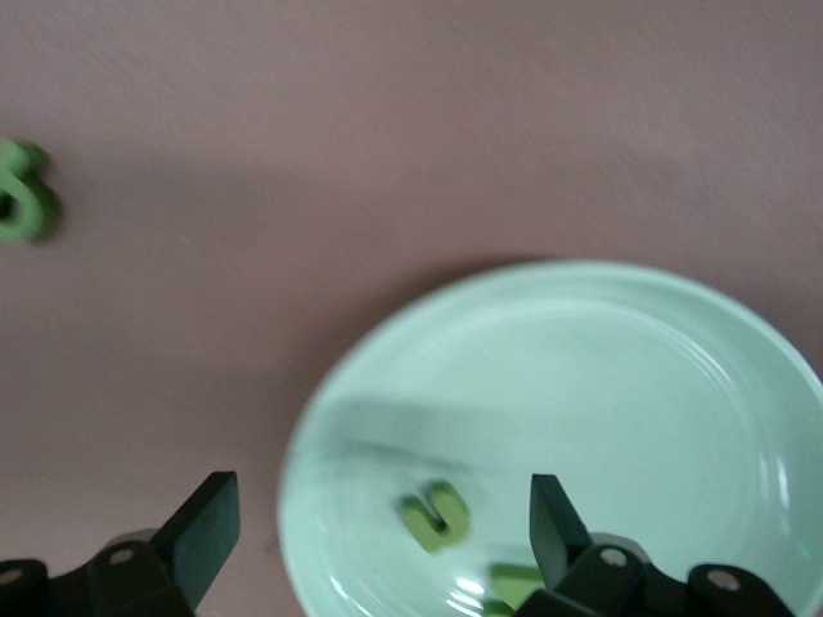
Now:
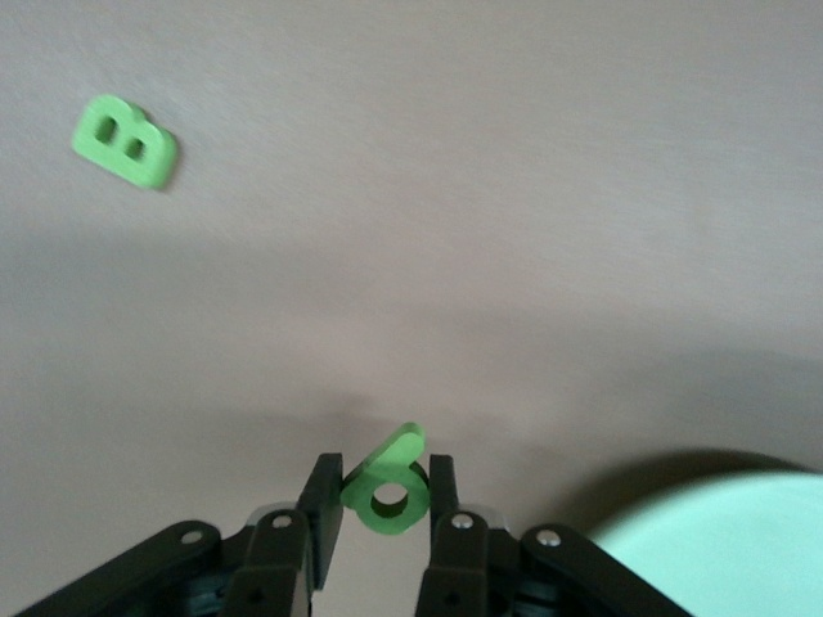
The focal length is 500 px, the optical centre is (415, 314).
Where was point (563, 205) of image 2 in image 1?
out of view
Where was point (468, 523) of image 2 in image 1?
on the gripper
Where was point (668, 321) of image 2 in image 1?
[486, 95]
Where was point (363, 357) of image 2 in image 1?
[135, 124]
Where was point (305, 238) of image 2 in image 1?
out of view
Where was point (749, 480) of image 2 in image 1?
[543, 266]
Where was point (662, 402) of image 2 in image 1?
[479, 196]
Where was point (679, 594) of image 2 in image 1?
[491, 417]
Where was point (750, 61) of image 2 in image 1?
out of view
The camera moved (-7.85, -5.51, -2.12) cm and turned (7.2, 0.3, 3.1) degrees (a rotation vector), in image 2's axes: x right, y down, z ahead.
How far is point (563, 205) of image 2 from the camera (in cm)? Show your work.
Match in image 1: out of view, so can't triangulate
Estimated depth ~ 18.6 cm
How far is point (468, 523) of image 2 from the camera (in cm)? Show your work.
Match in image 1: it moves with the camera, so can't triangulate
Estimated depth ~ 11.8 cm
